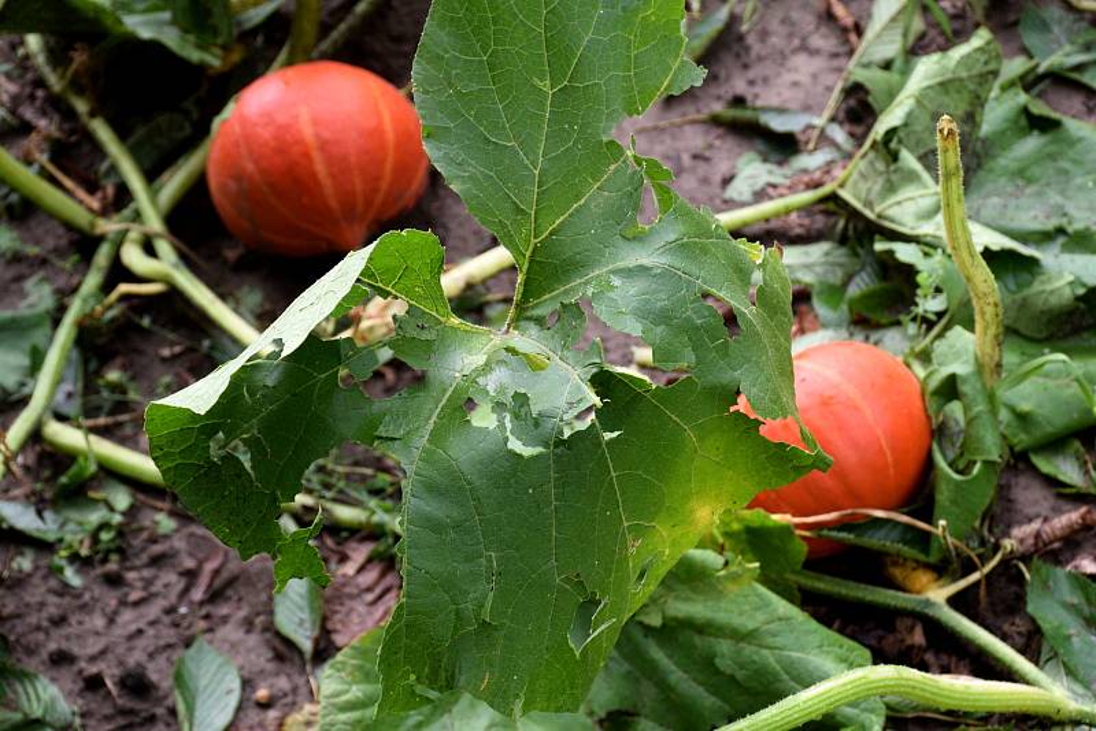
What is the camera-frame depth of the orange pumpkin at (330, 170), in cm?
191.8
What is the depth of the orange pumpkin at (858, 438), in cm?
171.1
